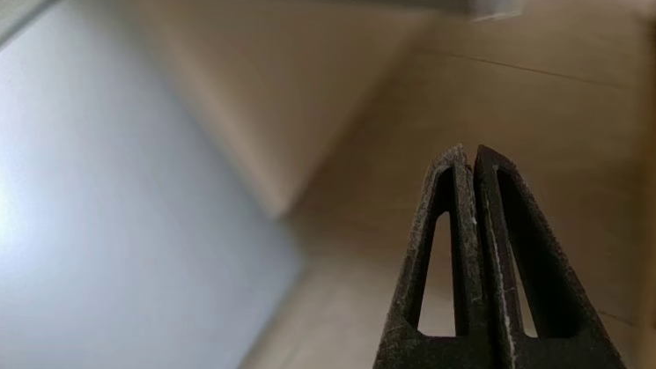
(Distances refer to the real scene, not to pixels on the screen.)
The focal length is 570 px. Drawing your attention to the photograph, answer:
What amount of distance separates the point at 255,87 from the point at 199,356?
1.657ft

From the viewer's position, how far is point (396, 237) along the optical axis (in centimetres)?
129.8

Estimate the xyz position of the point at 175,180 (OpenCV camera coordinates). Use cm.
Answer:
(-23.1, -0.7, 93.2)

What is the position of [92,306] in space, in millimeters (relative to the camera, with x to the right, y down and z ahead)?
(-330, 173, 877)

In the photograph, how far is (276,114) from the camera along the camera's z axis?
1193mm

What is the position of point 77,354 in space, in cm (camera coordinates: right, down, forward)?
(-35.1, 24.2, 87.8)

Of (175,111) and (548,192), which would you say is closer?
(175,111)

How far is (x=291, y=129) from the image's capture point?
1239mm

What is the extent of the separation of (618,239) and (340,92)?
70.2 cm

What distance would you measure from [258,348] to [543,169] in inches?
29.56

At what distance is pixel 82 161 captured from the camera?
807 millimetres

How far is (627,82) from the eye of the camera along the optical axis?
4.490ft

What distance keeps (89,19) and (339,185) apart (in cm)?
78.6

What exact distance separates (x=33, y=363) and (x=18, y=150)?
11.49 inches

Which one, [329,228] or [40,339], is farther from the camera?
[329,228]

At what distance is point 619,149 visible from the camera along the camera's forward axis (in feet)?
4.122

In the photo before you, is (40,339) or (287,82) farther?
(287,82)

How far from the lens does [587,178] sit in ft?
4.046

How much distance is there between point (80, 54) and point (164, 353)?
0.505 meters

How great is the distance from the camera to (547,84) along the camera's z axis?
1.451 metres

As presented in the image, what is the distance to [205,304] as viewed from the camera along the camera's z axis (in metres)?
1.051
